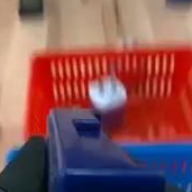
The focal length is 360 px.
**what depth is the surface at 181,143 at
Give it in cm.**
26.8 cm

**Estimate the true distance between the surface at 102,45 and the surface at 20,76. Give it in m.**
0.109 m

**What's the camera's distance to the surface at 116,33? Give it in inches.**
18.3 in

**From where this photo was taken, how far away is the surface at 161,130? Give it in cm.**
34.6 cm

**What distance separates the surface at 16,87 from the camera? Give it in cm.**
39.3 cm

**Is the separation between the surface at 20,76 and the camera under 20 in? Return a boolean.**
true

